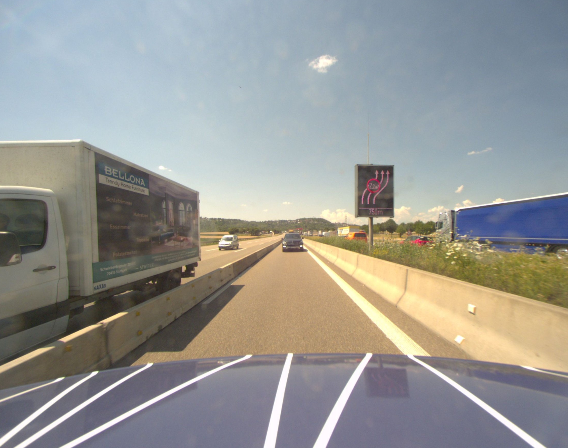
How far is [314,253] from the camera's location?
782 inches

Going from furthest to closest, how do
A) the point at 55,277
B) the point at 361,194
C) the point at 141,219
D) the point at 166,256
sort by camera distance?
1. the point at 361,194
2. the point at 166,256
3. the point at 141,219
4. the point at 55,277

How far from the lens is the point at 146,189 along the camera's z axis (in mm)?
4975

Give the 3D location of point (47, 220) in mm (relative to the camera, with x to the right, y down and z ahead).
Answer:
(-3309, -39, 3393)

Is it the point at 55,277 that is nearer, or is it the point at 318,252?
the point at 55,277

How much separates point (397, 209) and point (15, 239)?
11.5 metres

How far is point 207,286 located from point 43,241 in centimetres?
338

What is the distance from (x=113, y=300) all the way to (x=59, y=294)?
1672 mm

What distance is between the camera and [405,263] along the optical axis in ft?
23.0

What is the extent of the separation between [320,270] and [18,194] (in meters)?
9.31

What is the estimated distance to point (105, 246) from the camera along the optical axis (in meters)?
3.80

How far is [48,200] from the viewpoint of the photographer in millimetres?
3616

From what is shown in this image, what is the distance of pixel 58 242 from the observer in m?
3.28

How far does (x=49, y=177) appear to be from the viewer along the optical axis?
362 centimetres

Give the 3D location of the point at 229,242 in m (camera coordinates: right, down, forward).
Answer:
(-6.12, 2.17, 26.69)

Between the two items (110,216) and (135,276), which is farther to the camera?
(135,276)

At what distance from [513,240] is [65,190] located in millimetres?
21325

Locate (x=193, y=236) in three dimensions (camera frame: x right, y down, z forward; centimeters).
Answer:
(-271, 38, 710)

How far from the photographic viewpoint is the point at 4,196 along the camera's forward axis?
3661 millimetres

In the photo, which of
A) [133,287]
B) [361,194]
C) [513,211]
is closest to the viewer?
[133,287]

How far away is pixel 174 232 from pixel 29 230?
8.84ft

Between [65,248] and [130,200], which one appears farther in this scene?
[130,200]

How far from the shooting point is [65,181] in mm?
3608
